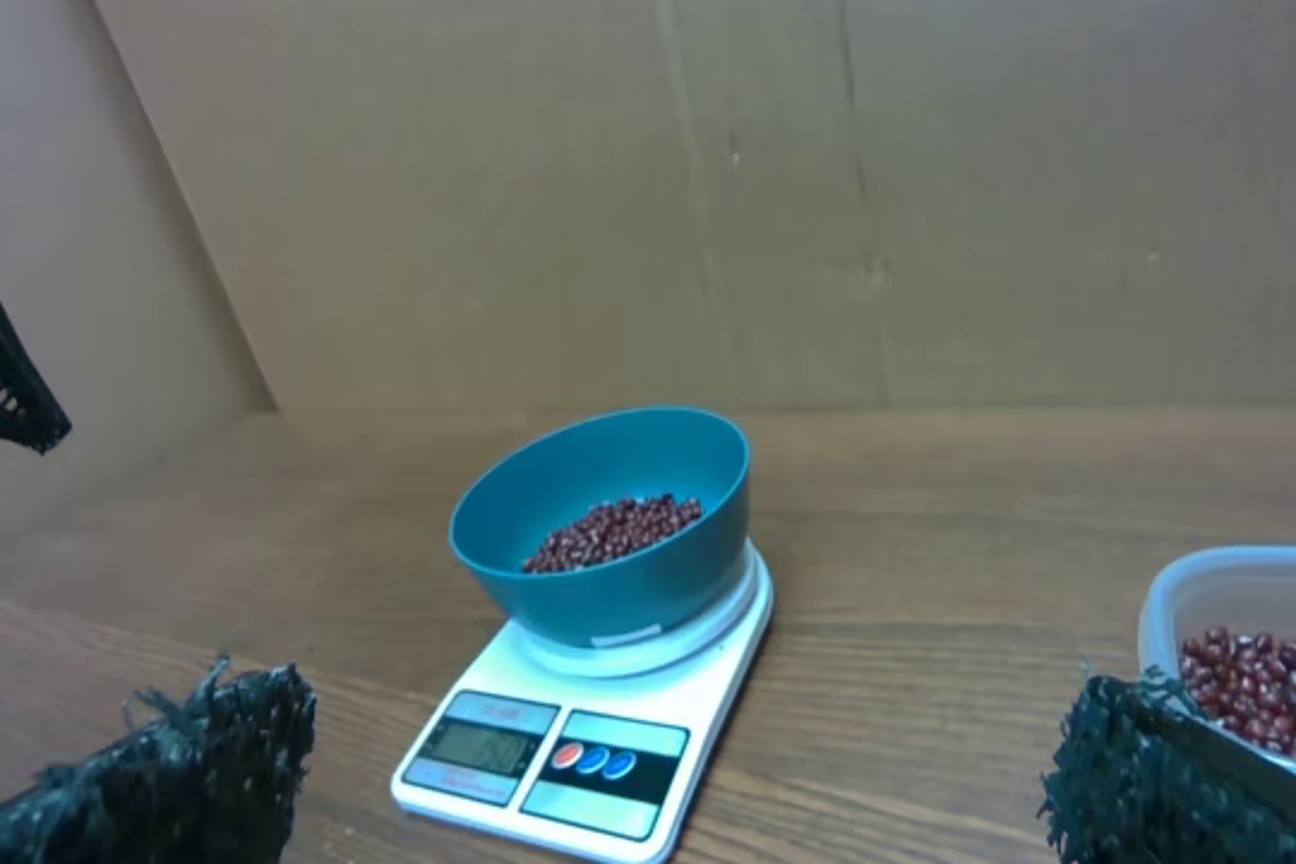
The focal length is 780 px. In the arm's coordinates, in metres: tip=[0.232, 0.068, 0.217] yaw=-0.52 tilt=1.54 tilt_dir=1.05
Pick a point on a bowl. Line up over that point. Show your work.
Bowl: pixel (651, 596)
Spot straight below the gripper: below the image
Offset right in the image ≈ -0.054 m
Offset up in the image ≈ 0.229 m
Image right, in the arm's axes = (cos(yaw), sin(yaw)) = (cos(-0.52), sin(-0.52)) = (0.868, -0.497)
Image up, in the arm's axes = (-sin(yaw), cos(yaw)) = (0.497, 0.868)
Move = offset right · image right + offset up · image up = -0.054 · (0.868, -0.497) + 0.229 · (0.497, 0.868) = (0.067, 0.226) m
Goal = tip + move = (0.232, 0.068) + (0.067, 0.226) = (0.299, 0.294) m
Length of the move = √(0.067² + 0.226²) = 0.236 m
Lined up before the move (within 0.02 m)? 0.236 ≥ 0.02, so no
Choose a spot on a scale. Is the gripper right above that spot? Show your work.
Scale: pixel (531, 754)
Spot straight below the gripper: below the image
Offset right in the image ≈ -0.125 m
Offset up in the image ≈ 0.196 m
Image right, in the arm's axes = (cos(yaw), sin(yaw)) = (cos(-0.52), sin(-0.52)) = (0.868, -0.497)
Image up, in the arm's axes = (-sin(yaw), cos(yaw)) = (0.497, 0.868)
Move = offset right · image right + offset up · image up = -0.125 · (0.868, -0.497) + 0.196 · (0.497, 0.868) = (-0.011, 0.232) m
Goal = tip + move = (0.232, 0.068) + (-0.011, 0.232) = (0.221, 0.300) m
Length of the move = √((-0.011)² + 0.232²) = 0.232 m
Lined up (within 0.02 m)? 0.232 ≥ 0.02, so no
